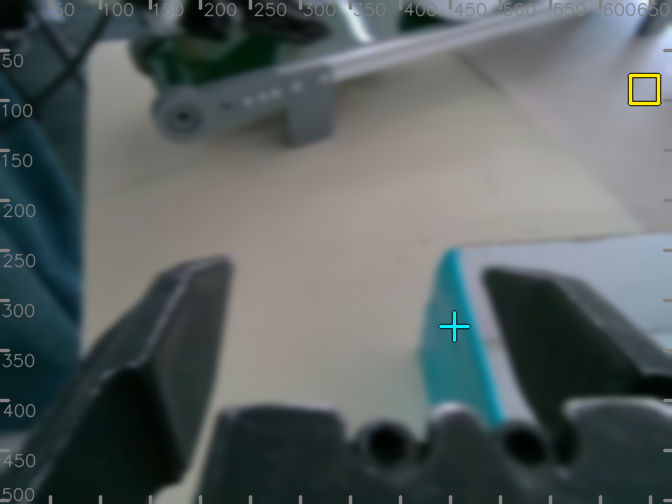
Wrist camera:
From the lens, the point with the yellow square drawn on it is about 0.42 meters away.
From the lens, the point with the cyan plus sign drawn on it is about 0.17 meters away.
